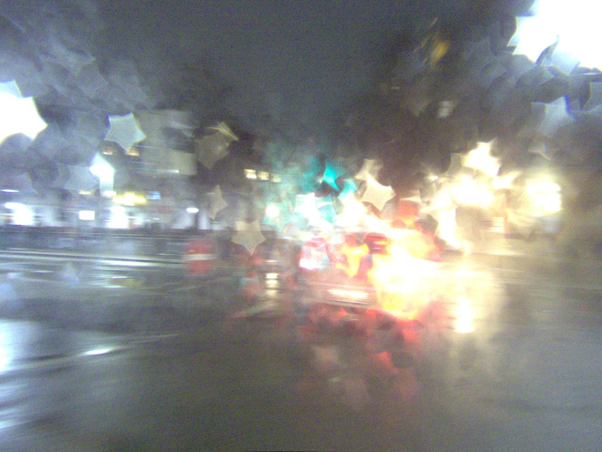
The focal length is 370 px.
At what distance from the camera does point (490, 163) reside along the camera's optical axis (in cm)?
2467

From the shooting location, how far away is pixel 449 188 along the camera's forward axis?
28798 mm

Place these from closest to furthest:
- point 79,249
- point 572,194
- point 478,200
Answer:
point 79,249 < point 572,194 < point 478,200

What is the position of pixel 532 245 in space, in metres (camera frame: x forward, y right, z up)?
(21.45, 13.01, -1.06)

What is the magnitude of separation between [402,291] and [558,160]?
23354mm

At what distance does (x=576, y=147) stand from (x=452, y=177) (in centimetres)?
772

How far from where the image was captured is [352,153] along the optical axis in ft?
85.4

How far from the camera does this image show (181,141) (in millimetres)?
6379

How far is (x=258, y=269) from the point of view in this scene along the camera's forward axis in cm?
1258

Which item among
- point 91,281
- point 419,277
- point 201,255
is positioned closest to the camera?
point 419,277

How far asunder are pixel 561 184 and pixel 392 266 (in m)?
23.2

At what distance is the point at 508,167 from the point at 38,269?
2486 centimetres

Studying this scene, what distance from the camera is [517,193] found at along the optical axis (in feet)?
76.6

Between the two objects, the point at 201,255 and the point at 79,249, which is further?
the point at 79,249

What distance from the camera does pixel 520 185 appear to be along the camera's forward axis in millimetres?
23280

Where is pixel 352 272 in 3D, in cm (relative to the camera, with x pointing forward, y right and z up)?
(474, 65, -57)

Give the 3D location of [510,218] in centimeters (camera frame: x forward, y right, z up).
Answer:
(2344, 1290, 43)

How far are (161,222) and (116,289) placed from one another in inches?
94.1

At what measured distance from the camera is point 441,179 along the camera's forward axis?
29597 millimetres

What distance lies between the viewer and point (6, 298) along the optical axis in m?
6.61

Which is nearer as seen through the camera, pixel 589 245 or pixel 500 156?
pixel 589 245

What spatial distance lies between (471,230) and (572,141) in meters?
7.58

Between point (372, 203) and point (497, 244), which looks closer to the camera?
point (497, 244)
